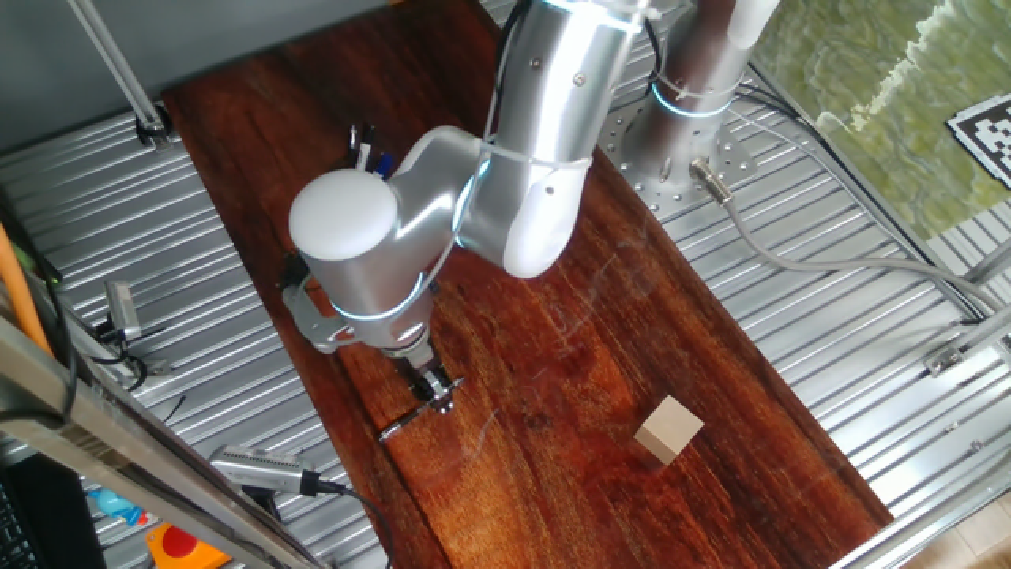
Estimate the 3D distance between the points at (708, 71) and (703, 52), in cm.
3.2
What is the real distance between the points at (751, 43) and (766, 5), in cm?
7.6
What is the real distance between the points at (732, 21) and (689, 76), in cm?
11.6
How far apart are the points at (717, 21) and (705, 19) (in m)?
0.020
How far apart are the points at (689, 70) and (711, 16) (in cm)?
9.3
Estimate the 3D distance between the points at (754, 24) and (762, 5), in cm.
3.5
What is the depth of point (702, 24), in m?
0.950
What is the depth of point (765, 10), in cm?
90.9
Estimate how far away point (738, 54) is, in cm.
97.7
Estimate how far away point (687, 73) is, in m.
1.016
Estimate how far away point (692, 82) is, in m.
1.025
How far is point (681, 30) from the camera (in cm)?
99.1
